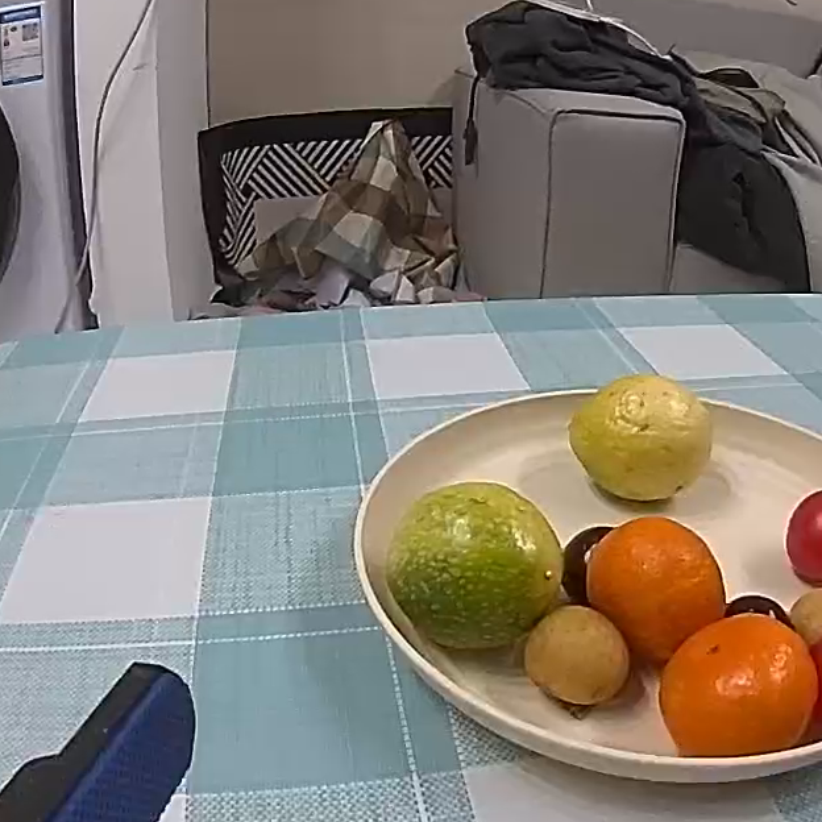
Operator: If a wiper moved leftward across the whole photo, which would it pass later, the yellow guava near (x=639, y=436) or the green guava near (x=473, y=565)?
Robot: the green guava
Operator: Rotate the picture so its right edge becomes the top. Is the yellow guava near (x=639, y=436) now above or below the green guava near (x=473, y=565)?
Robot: above
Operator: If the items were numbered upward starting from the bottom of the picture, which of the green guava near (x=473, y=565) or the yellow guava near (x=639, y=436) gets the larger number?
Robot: the yellow guava
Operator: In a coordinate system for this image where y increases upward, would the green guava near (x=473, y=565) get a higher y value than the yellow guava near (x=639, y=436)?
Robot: no
